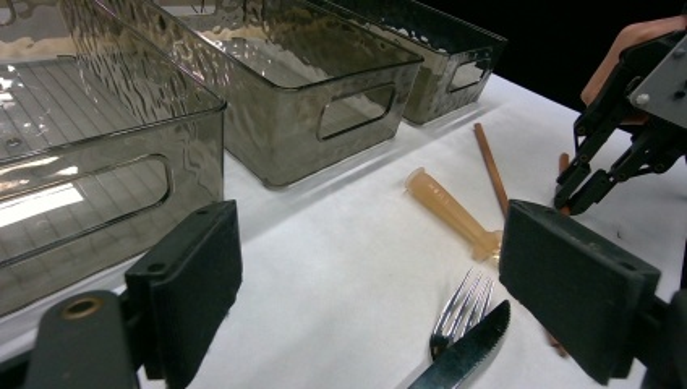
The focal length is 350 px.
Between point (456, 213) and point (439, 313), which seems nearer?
point (439, 313)

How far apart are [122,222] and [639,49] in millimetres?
327

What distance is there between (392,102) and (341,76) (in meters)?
0.08

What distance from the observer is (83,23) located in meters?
0.28

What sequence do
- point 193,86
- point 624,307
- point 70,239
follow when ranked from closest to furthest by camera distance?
point 624,307, point 70,239, point 193,86

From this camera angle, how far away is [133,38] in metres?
0.22

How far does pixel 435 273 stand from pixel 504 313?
4.4 cm

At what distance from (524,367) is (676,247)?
223mm

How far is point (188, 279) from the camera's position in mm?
69

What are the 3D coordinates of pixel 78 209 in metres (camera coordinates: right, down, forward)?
(-0.111, 0.006, 0.145)

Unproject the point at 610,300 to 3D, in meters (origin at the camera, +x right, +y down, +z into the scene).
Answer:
(0.051, 0.020, 0.066)

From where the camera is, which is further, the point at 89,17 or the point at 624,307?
the point at 89,17

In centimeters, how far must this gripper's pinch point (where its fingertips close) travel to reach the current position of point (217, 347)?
10.2

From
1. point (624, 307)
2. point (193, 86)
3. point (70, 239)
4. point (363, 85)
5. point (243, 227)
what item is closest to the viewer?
point (624, 307)

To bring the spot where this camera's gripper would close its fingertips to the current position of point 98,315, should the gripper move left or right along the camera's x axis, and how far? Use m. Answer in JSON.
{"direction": "left", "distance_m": 0.050}

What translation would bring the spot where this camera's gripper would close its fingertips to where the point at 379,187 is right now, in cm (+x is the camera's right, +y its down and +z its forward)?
(1.9, -1.4, 16.1)

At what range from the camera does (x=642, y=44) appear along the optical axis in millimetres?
232

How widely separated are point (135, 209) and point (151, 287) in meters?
0.13

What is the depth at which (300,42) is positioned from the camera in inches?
15.08

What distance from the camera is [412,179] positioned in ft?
0.89

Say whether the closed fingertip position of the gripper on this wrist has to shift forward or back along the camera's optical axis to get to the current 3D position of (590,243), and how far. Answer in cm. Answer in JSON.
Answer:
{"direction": "back", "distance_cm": 4.1}

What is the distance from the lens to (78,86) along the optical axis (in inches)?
11.47

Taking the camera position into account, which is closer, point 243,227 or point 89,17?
point 243,227

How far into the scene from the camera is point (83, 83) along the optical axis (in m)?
0.30

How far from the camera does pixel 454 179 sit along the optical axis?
305 millimetres

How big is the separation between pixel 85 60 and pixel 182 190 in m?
0.23

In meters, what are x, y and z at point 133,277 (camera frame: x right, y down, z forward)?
(-0.037, 0.015, 0.062)
